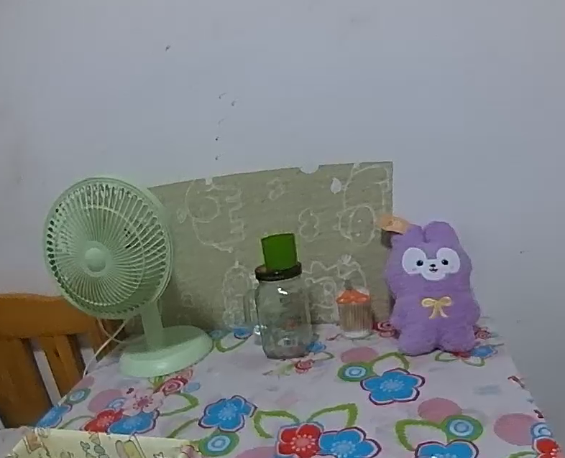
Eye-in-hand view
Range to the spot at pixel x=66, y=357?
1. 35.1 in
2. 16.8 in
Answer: 1
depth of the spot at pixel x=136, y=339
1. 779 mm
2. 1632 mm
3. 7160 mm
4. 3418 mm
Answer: 1
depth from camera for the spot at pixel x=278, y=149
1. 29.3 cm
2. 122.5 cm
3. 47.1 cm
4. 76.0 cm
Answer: 4
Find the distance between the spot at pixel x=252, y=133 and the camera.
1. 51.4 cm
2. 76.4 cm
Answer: 2
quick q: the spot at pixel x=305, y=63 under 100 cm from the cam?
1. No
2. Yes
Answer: 2
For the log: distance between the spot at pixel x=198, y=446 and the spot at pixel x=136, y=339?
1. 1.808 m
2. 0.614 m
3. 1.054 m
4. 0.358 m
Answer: 4
